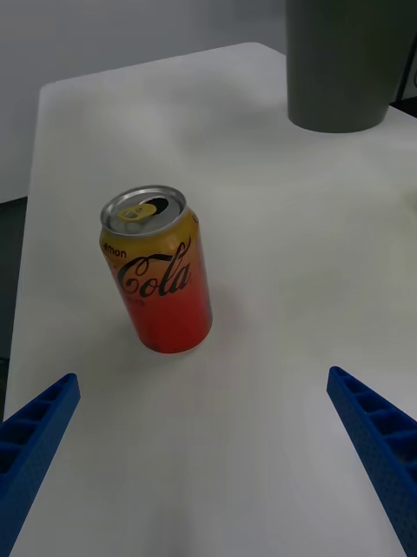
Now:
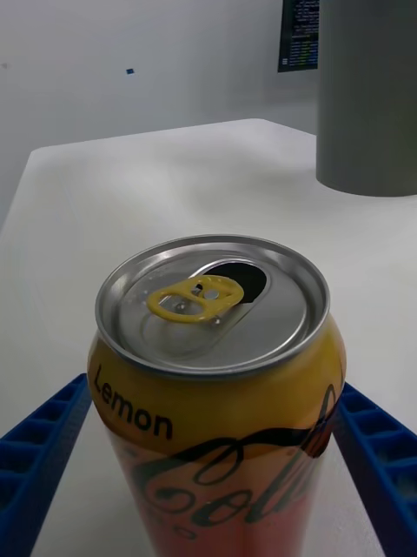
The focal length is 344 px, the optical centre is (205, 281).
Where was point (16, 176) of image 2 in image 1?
[25, 105]
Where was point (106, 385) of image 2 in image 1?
[105, 243]
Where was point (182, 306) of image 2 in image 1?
[133, 216]
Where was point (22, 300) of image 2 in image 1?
[56, 221]
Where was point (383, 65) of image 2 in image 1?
[331, 18]
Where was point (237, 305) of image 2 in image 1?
[153, 215]
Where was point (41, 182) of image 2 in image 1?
[55, 121]
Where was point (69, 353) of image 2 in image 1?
[91, 253]
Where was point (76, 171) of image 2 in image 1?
[83, 110]
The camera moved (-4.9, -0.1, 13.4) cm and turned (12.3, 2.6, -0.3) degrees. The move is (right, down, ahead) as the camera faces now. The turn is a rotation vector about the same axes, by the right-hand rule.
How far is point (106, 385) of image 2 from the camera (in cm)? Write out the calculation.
Same point in image 1: (105, 243)
Lens distortion: small
Without the rotation = (105, 243) rotated by (-12.3, -2.6, 0.3) degrees = (88, 317)
Shift in y = 317 - 385 = -68 px
Pixels from centre = 317 - 281 = 36 px
Depth = (focal length × move down - pixels from centre × move ahead) / shift = (344 × (-0.1) - 36 × 13.4) / (-68) = (-34.4 - 482.4) / (-68) = -516.8 / (-68) = 7.6 cm
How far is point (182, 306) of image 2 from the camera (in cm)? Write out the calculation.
Same point in image 1: (133, 216)
Lens distortion: small
Without the rotation = (133, 216) rotated by (-12.3, -2.6, 0.3) degrees = (118, 290)
Shift in x = 118 - 182 = -64 px
Pixels from centre = 118 - 205 = -87 px
Depth = (focal length × move right - pixels from centre × move ahead) / shift = (344 × (-4.9) - (-87) × 13.4) / (-64) = (-1685.6 - (-1165.8)) / (-64) = -519.8 / (-64) = 8.1 cm
